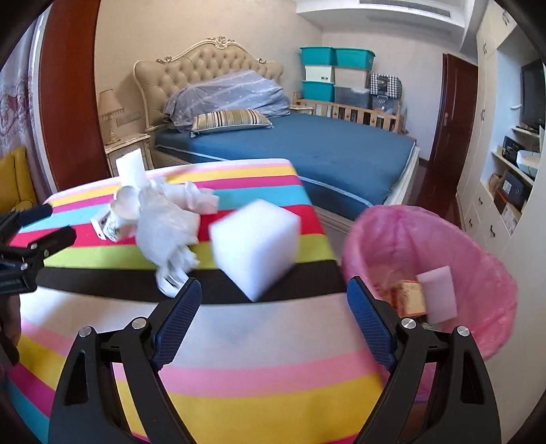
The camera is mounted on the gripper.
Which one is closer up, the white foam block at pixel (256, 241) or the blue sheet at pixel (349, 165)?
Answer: the white foam block
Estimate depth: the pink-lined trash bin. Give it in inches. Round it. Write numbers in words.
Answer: eleven inches
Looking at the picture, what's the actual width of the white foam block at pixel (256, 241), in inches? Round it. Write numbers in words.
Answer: three inches
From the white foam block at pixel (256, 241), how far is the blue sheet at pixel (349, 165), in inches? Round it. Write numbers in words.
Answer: thirty-one inches
